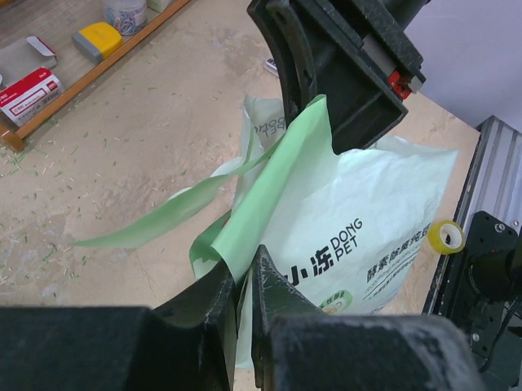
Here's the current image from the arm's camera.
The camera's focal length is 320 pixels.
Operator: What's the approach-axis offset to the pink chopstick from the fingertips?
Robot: There isn't a pink chopstick in this view.
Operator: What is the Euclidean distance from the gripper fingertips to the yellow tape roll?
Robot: 413 mm
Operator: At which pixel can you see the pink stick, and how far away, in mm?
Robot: I don't see a pink stick.
